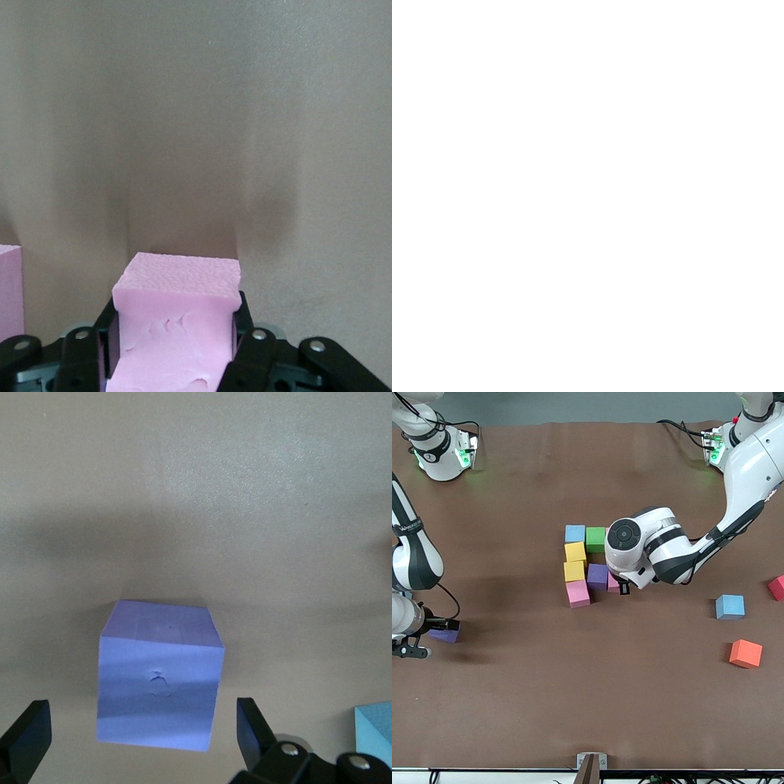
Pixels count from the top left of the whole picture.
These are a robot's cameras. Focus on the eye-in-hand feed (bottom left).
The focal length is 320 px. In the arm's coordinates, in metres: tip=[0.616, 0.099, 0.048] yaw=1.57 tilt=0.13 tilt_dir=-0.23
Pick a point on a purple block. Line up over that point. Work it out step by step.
Purple block: pixel (161, 674)
Going straight down, the gripper lands at: (143, 704)
Gap right in the picture ≈ 0.010 m
Gap up in the picture ≈ 0.021 m
Picture right, in the arm's axes = (cos(yaw), sin(yaw)) = (cos(1.57), sin(1.57)) = (0.001, 1.000)
Picture up, in the arm's axes = (-sin(yaw), cos(yaw)) = (-1.000, 0.001)
Move = gap right * picture right + gap up * picture up = 0.010 * (0.001, 1.000) + 0.021 * (-1.000, 0.001) = (-0.021, 0.010) m
New position = tip + move = (0.616, 0.099) + (-0.021, 0.010) = (0.595, 0.109) m
Length of the move = sqrt((-0.021)^2 + 0.010^2) = 0.023 m
Lined up to begin with (within 0.02 m)? 0.023 >= 0.02, so no
